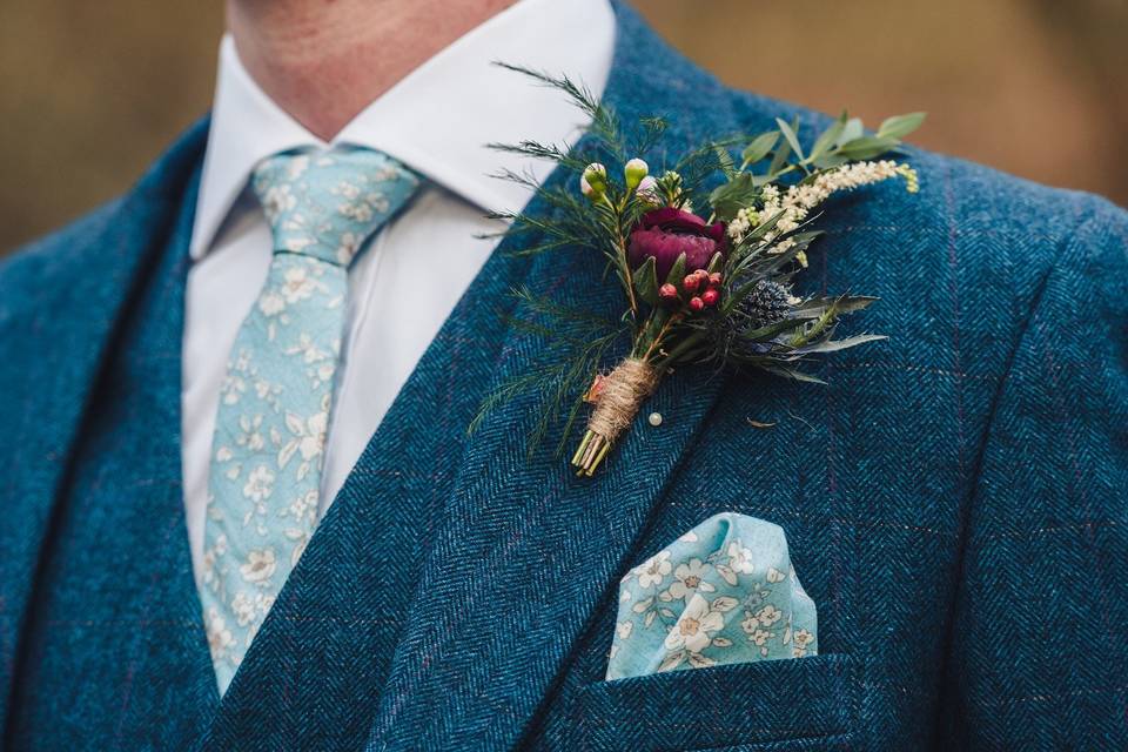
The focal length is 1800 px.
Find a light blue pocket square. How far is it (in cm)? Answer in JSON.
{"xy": [713, 602], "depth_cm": 62.0}
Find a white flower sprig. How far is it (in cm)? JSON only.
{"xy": [811, 197], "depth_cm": 65.9}
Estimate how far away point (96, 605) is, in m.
0.706
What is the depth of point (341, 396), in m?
0.708
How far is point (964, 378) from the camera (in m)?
0.645
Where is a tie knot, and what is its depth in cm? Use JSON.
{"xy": [330, 199], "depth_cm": 72.8}
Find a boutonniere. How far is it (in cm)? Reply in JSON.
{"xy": [690, 260], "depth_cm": 62.7}
